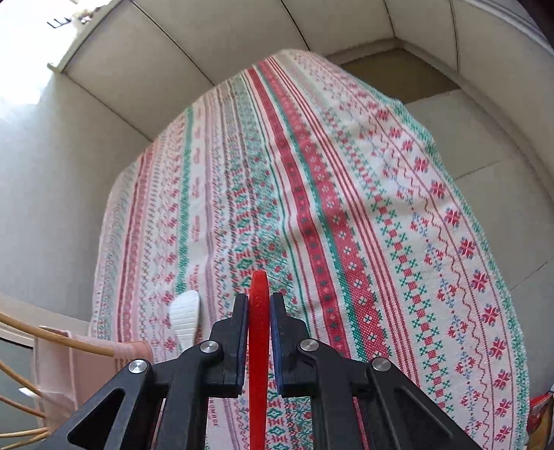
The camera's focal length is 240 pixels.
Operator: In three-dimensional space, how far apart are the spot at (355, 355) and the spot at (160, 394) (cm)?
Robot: I get 14.0 cm.
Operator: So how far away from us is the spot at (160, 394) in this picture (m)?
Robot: 0.056 m from the camera.
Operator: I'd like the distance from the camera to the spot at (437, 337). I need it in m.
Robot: 0.125 m.
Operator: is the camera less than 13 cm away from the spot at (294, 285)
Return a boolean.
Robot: false
